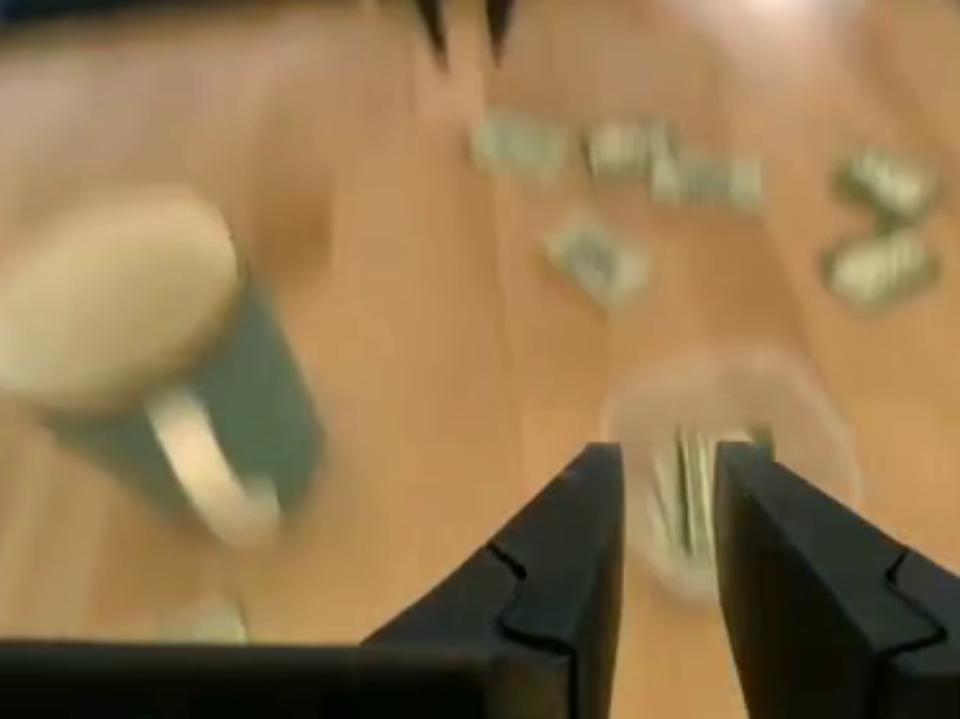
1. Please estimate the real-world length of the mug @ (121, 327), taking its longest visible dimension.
5 inches
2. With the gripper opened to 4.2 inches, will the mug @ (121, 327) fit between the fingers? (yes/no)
yes
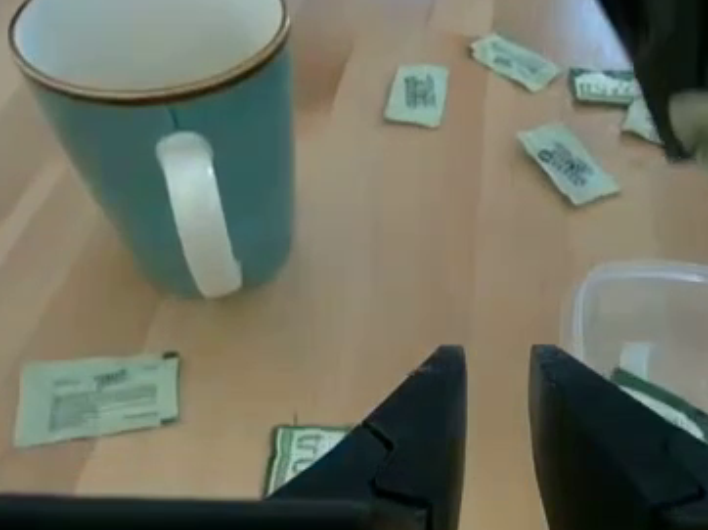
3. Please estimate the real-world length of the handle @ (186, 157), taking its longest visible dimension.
2 inches
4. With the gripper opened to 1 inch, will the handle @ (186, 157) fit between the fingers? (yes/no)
yes
